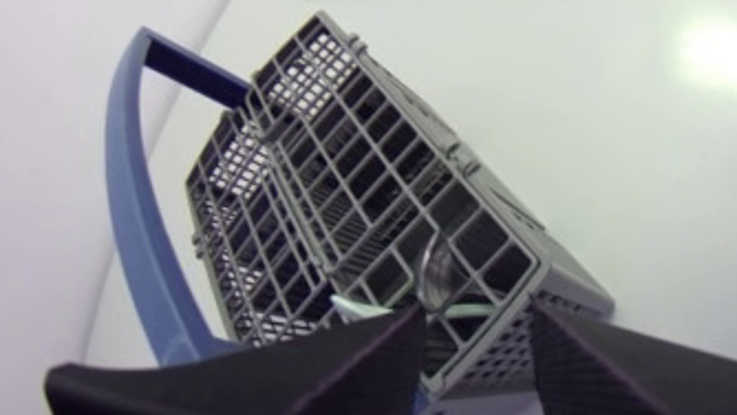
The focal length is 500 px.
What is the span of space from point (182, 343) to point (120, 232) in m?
0.046

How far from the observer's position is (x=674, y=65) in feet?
0.823

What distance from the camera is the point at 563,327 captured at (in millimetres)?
82

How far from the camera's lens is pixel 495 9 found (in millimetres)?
355

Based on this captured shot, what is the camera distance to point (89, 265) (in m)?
0.689

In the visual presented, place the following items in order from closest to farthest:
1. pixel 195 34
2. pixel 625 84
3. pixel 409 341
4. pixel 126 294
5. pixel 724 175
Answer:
pixel 409 341 → pixel 724 175 → pixel 625 84 → pixel 126 294 → pixel 195 34

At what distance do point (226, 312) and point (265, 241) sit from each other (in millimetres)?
46

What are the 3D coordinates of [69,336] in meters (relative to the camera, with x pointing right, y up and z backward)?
(-0.493, -0.205, -0.687)

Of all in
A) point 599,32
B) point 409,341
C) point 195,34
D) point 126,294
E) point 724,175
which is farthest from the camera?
point 195,34

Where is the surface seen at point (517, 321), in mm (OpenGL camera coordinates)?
(51, -40, -165)

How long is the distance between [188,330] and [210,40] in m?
0.660

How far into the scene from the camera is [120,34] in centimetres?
62.0

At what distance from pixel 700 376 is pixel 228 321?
9.28 inches

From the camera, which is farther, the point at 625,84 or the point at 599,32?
the point at 599,32

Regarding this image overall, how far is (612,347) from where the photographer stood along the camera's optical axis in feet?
0.223

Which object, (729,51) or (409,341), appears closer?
(409,341)

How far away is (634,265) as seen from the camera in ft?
0.782

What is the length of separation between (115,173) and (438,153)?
0.120 metres

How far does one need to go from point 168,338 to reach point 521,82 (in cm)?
28.1

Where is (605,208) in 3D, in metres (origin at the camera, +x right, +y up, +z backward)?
(0.132, -0.001, -0.258)

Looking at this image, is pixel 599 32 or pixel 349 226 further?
pixel 599 32

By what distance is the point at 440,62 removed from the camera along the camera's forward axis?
1.231 feet

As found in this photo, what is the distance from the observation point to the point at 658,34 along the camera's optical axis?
263 mm
